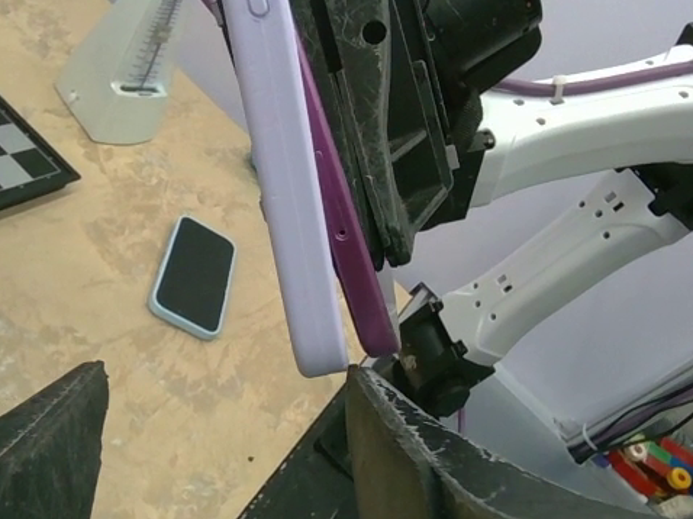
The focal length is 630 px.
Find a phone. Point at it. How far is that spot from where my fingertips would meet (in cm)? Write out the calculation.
Where the fingertips would meet: at (225, 374), depth: about 14.8 cm
Phone: at (187, 302), depth: about 61.0 cm
Ahead = object depth - fingertip depth = 61.0 - 14.8 = 46.2 cm
Right of the fingertips: about -6.2 cm
Down from the fingertips: about 0.5 cm
Distance = sqrt(ahead^2 + right^2 + down^2) = sqrt(46.2^2 + (-6.2)^2 + 0.5^2) = 46.6 cm
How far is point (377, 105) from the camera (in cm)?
18.7
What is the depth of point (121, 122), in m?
0.716
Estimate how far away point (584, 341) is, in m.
0.816
